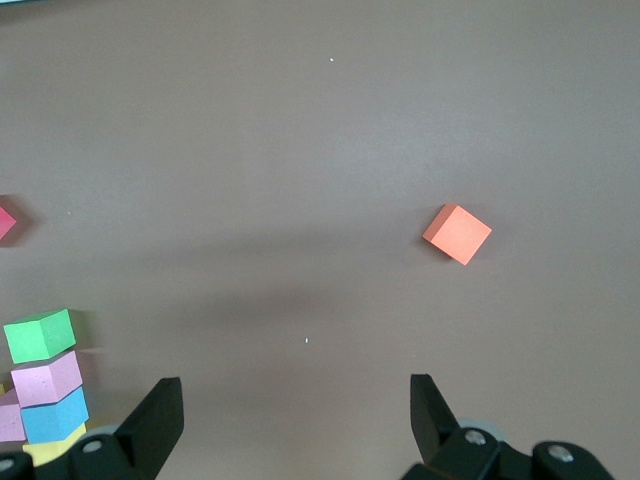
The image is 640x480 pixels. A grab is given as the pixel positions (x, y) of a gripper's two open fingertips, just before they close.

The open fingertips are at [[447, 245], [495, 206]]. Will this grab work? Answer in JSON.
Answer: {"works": false, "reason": "finger_hits_object"}

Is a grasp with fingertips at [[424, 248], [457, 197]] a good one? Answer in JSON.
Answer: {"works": true}

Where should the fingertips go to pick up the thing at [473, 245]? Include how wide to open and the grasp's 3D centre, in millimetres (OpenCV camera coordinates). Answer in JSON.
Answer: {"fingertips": [[436, 256], [473, 210]], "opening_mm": 83, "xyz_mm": [192, -12, 561]}

